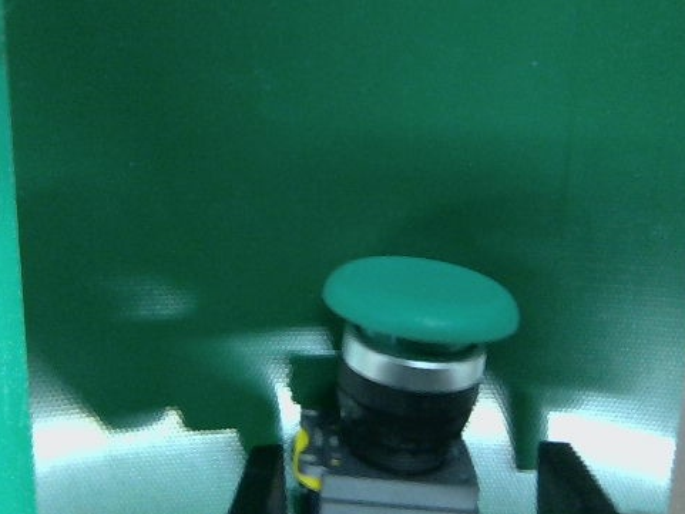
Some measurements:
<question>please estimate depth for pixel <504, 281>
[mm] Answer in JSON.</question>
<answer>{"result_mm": 146}</answer>
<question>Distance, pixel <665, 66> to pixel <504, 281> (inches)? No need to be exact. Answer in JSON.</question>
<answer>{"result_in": 2}</answer>
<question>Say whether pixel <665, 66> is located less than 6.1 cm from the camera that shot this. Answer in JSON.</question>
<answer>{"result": false}</answer>
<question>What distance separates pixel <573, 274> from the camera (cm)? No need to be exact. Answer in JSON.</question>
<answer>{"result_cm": 15}</answer>
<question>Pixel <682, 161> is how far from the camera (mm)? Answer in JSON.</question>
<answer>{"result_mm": 141}</answer>
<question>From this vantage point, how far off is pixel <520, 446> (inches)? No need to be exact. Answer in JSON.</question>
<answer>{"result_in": 6}</answer>
